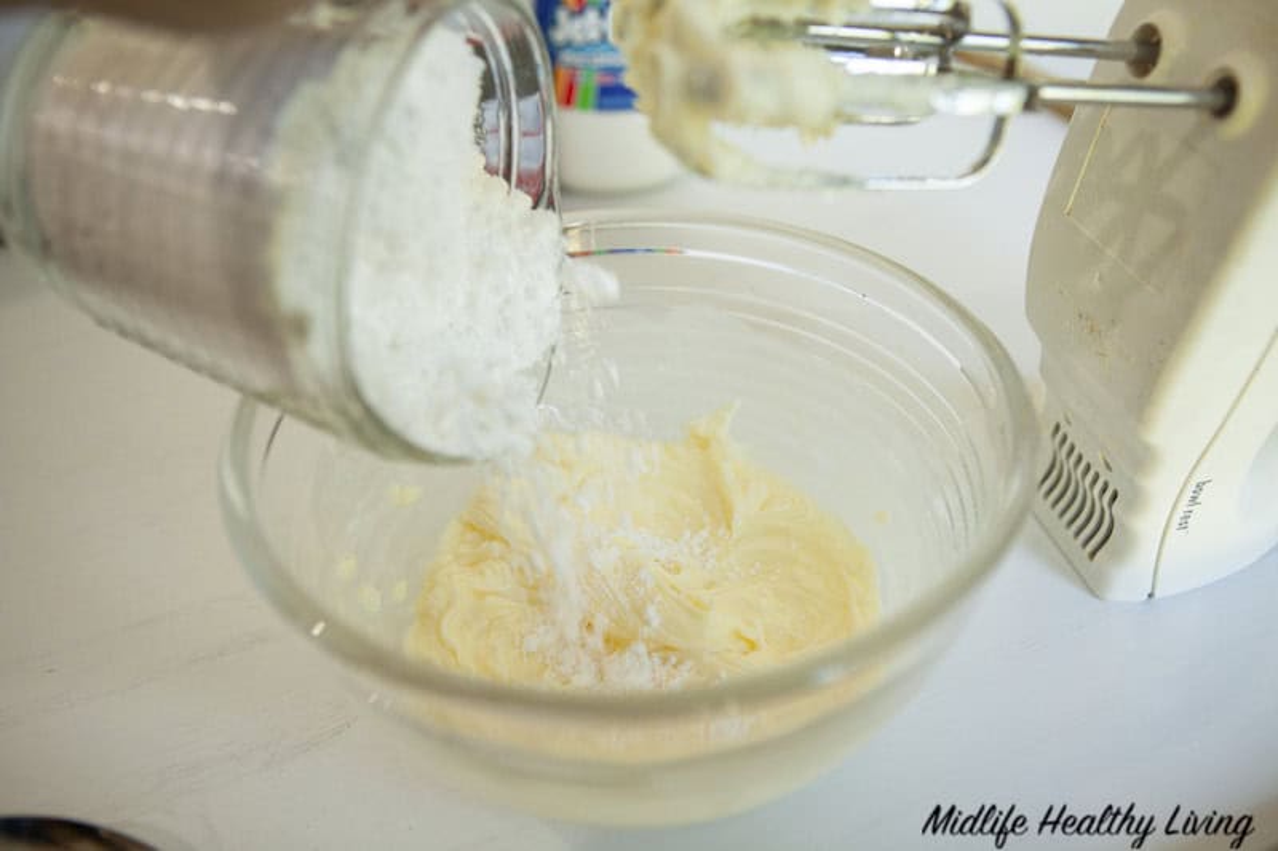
The distance between the lens and the powdered sugar is 36 cm.
The distance between the lens and the glass bowl rim is 33 cm.
The distance between the lens and the spot at (99, 101) is 34 cm.
The distance between the lens and the whipped butter mixture at (639, 569) is 44 cm.
The distance between the lens and the spot at (313, 340) is 33 cm.
The distance between the lens and the spot at (146, 554) is 48 cm.
From where the picture was taken, the spot at (210, 201) is about 32 cm away.
